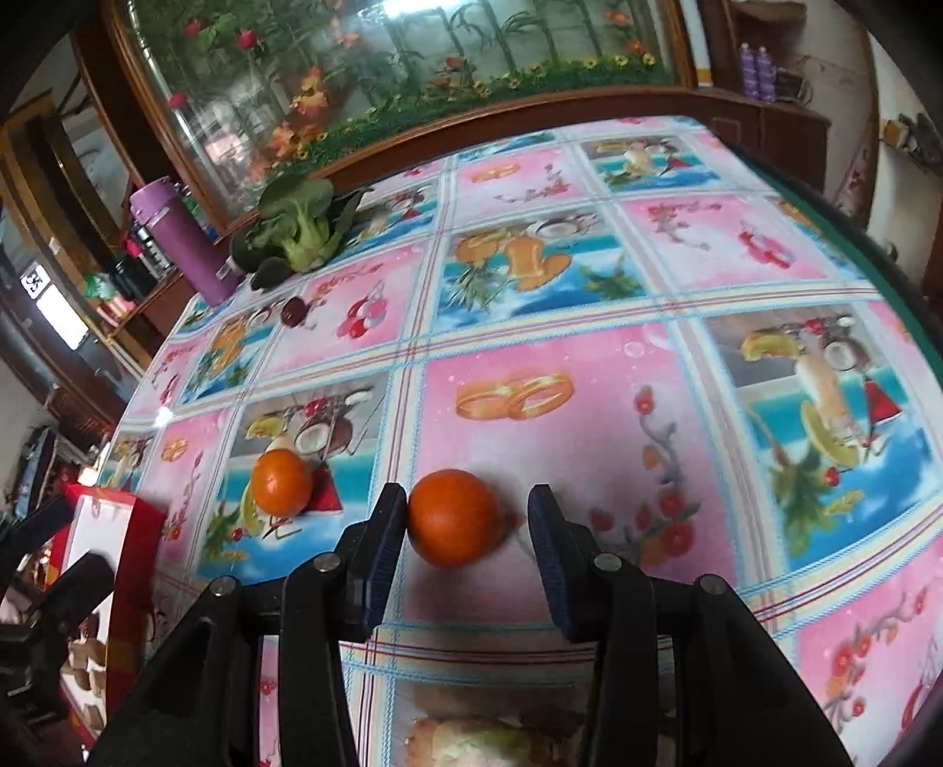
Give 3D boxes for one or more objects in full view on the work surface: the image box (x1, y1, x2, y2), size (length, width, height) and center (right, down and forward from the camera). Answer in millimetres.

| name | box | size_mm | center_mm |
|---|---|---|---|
| orange fruit | [408, 469, 507, 568] | [29, 27, 33] | [-3, 47, 114] |

